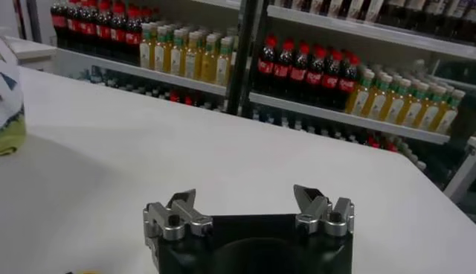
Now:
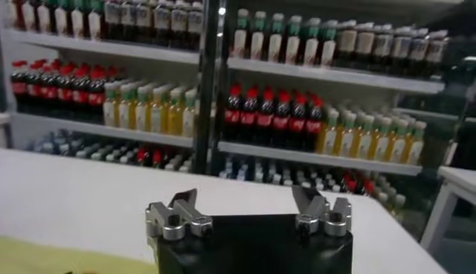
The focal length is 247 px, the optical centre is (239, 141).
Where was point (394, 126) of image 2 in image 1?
[430, 92]
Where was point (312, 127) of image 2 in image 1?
[345, 86]
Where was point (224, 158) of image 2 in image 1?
[251, 109]
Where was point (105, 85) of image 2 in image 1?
[142, 25]
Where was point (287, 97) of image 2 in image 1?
[322, 53]
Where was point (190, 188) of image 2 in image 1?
[234, 127]
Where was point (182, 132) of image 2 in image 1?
[215, 79]
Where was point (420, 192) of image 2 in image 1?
[442, 162]
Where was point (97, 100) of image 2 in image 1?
[133, 40]
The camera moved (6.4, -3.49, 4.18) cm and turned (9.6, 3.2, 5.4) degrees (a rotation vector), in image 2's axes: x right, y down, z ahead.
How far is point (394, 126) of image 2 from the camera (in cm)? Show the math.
Match in image 1: (430, 92)
Lens distortion: small
With the camera's turn undone = (430, 92) rotated by (-9.6, -3.2, -5.4) degrees = (402, 119)
Disparity in x = 402 - 394 = 8 px, too small to triangulate
Depth: about 106.0 cm
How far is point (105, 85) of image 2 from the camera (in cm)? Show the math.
Match in image 1: (142, 25)
Lens distortion: small
With the camera's turn undone = (142, 25) rotated by (-9.6, -3.2, -5.4) degrees = (124, 80)
Disparity in x = 124 - 105 = 19 px
Pixels from centre = 124 - 239 = -115 px
Depth = (focal length * move right - pixels from centre * move ahead) / disparity = (247 * 6.4 - (-115) * 4.18) / 19 = (1580.8 - (-480.7)) / 19 = 2061.5 / 19 = 108.5 cm
